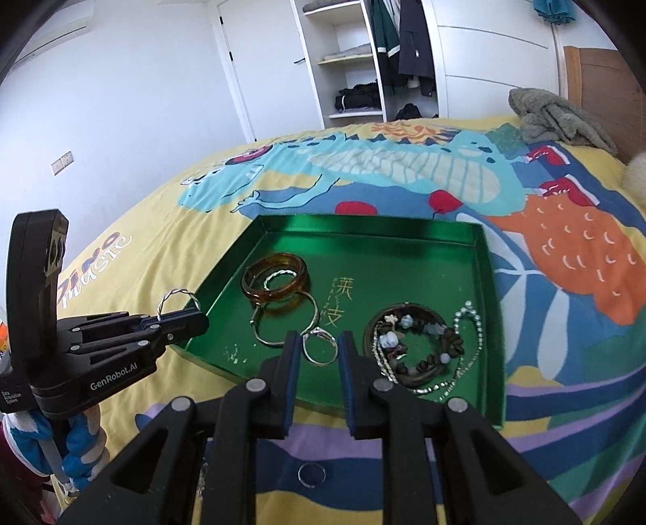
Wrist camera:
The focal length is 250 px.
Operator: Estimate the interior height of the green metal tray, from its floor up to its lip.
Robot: 23 millimeters
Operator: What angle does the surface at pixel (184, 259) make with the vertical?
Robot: 90°
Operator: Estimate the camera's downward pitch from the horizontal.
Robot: 41°
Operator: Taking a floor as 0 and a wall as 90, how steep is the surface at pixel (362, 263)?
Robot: 2°
